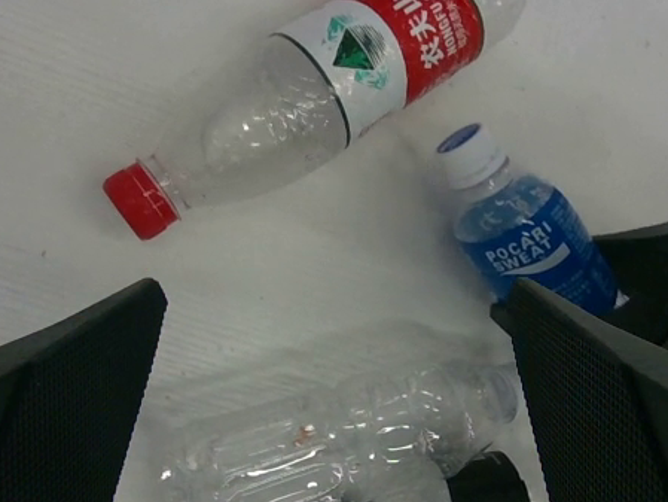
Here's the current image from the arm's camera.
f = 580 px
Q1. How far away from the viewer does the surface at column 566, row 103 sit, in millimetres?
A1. ~368 mm

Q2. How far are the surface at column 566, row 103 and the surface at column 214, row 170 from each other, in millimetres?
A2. ~241 mm

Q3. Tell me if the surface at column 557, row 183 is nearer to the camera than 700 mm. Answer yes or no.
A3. yes

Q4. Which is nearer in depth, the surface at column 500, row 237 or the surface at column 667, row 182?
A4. the surface at column 500, row 237

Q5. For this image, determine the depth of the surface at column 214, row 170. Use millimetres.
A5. ~254 mm

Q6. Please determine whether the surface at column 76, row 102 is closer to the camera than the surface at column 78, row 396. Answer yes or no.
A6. no

